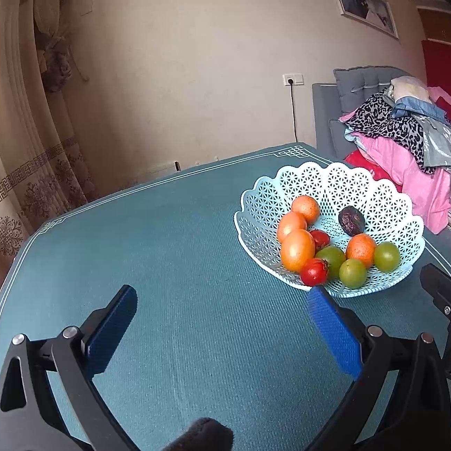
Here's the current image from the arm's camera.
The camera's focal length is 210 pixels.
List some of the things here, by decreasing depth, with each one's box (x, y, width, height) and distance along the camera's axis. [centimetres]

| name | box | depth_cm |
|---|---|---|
| gray cushion | [329, 120, 28, 40] | 131.7 |
| white power outlet | [282, 74, 22, 12] | 124.1 |
| gray cushion | [333, 66, 76, 48] | 109.4 |
| orange fruit | [291, 195, 29, 30] | 24.6 |
| orange fruit | [277, 212, 30, 31] | 23.4 |
| dark purple fruit | [338, 206, 27, 31] | 21.9 |
| red tomato | [309, 229, 21, 23] | 21.6 |
| light blue plastic basket | [234, 162, 191, 136] | 21.3 |
| orange fruit | [280, 229, 35, 44] | 19.8 |
| green fruit | [316, 246, 30, 34] | 18.6 |
| orange fruit | [346, 233, 31, 36] | 17.9 |
| red tomato | [300, 258, 28, 29] | 17.2 |
| green fruit | [339, 258, 28, 31] | 15.8 |
| green fruit | [374, 242, 27, 31] | 15.0 |

